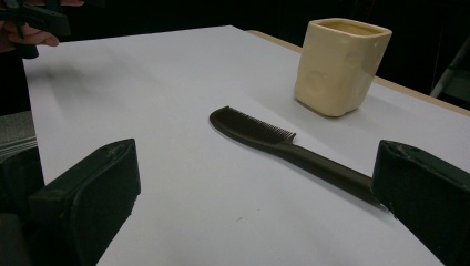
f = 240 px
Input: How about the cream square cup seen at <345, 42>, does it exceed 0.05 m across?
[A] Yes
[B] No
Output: [A] Yes
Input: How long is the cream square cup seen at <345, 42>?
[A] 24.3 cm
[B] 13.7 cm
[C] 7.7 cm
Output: [B] 13.7 cm
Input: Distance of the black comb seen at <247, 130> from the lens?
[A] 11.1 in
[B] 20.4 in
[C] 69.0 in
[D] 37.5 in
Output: [A] 11.1 in
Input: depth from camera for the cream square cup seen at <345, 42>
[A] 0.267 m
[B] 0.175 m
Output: [A] 0.267 m
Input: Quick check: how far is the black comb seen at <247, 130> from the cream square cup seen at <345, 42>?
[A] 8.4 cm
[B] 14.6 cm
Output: [B] 14.6 cm
